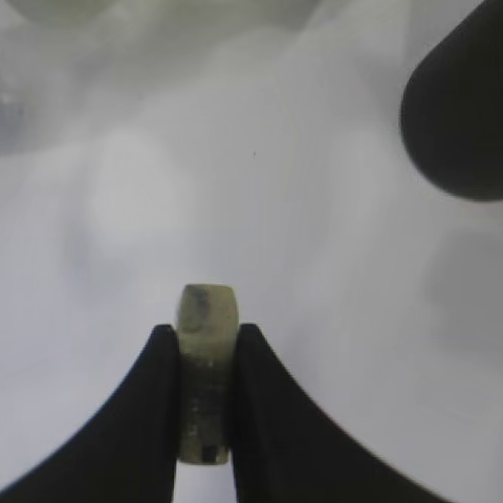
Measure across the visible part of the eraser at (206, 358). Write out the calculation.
Physical size: about 3.8 cm
Edge pixels: (206, 284), (206, 464)
Apparent size = 464 - 284 = 180 px
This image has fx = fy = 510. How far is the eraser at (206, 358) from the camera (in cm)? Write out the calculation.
Depth = focal length * physical size / apparent size = 510 * 3.8 / 180 = 10.8 cm
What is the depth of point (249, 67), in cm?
25.4
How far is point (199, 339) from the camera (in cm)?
10.1
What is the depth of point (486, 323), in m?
0.246
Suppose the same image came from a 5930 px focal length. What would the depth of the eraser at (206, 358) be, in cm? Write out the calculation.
Depth = focal length * physical size / apparent size = 5930 * 3.8 / 180 = 125.2 cm
